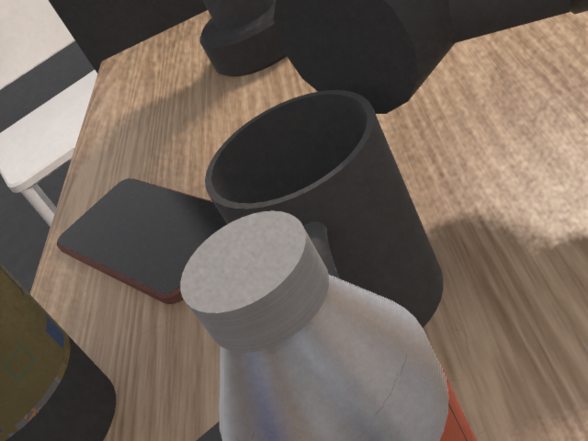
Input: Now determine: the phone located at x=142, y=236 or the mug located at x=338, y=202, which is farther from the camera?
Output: phone
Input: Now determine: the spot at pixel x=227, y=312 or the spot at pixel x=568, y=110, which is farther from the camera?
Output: spot at pixel x=568, y=110
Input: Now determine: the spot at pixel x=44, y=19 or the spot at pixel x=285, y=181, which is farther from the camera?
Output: spot at pixel x=44, y=19
